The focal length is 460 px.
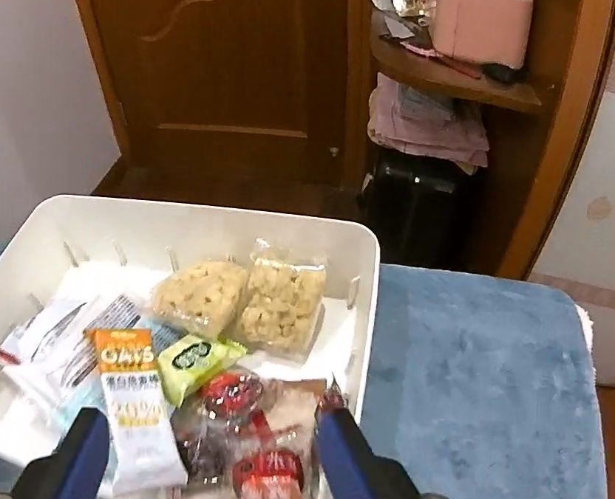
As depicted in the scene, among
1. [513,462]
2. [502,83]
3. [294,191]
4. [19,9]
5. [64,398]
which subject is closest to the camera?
[64,398]

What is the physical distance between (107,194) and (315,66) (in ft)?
2.91

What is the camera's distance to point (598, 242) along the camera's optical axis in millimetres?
768

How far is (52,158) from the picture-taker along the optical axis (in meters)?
1.24

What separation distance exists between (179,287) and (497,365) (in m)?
0.28

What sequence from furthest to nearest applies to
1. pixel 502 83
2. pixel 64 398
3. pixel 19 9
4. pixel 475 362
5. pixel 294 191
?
pixel 294 191, pixel 19 9, pixel 502 83, pixel 475 362, pixel 64 398

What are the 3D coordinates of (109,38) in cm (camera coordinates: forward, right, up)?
(131.0, -62.6, 73.8)

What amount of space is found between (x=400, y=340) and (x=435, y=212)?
75.2 centimetres

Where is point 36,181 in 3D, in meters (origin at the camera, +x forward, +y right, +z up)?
(1.176, -0.800, 0.225)

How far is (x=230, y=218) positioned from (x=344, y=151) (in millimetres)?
1191

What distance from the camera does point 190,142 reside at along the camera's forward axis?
1583 millimetres

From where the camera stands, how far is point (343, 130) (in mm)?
1465

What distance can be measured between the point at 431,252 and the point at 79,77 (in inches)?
48.25

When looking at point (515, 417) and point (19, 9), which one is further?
point (19, 9)

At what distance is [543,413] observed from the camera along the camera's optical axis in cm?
33.7

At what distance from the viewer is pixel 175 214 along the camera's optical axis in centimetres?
38.3

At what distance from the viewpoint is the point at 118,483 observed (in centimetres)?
24.2

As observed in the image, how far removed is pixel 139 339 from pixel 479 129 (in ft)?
3.13

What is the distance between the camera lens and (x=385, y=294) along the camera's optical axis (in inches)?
16.60

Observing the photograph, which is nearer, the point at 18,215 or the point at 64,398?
the point at 64,398

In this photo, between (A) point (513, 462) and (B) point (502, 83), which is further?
(B) point (502, 83)

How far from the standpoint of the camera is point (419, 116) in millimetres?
1027

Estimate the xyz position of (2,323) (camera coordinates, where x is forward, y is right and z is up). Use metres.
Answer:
(0.331, -0.268, -0.062)
